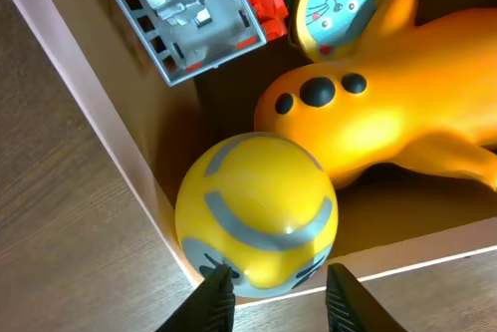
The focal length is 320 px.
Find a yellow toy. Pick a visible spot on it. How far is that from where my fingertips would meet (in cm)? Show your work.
Where the fingertips would meet: at (279, 281), depth ≈ 9.5 cm
Yellow toy: at (256, 204), depth ≈ 9.9 cm
Forward = object depth - fingertip depth = 9.9 - 9.5 = 0.4 cm
Right of the fingertips ≈ -0.7 cm
Down from the fingertips ≈ -2.2 cm
Straight-line distance = √(forward² + right² + down²) = √(0.4² + (-0.7)² + (-2.2)²) = 2.3 cm
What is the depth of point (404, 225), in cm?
12.5
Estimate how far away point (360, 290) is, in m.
0.075
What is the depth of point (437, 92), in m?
0.125
